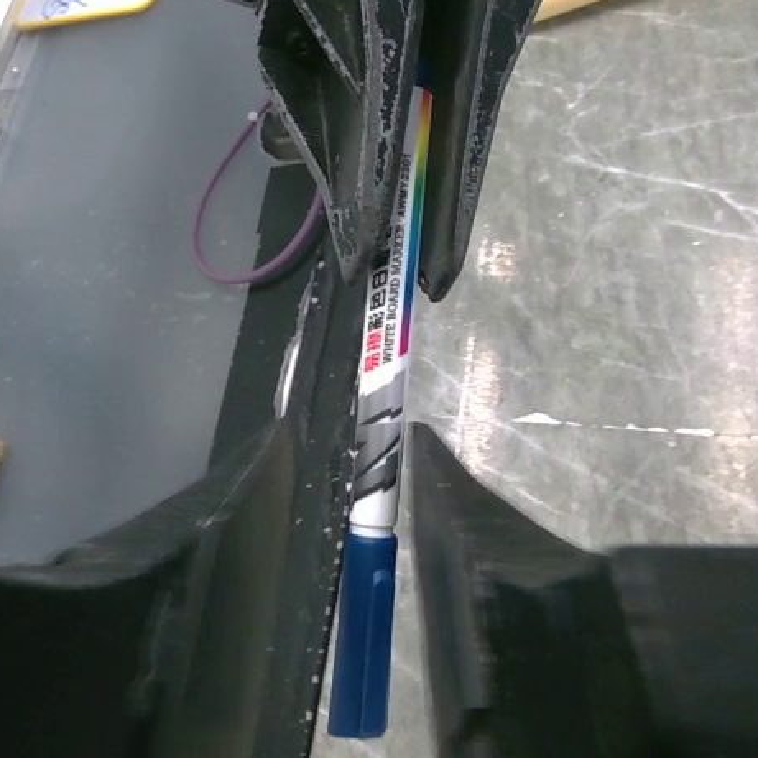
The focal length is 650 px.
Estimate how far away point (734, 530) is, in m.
0.35
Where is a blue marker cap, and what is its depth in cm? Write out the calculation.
Location: (367, 589)
Opposite edges: (338, 635), (390, 638)
Span in pixels = √((390 − 338)² + (638 − 635)²) = 52 px
Physical span ≈ 1.0 cm
Distance from the camera = focal length × physical span ÷ span in pixels = 650 × 1.0 ÷ 52 = 12.5 cm
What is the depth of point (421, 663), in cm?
38.4
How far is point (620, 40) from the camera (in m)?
0.48
